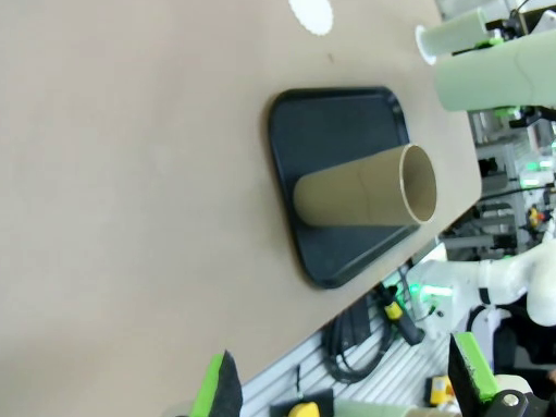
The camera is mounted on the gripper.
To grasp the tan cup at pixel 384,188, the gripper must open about 70 millimeters.
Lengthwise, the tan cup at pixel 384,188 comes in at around 167 millimeters.
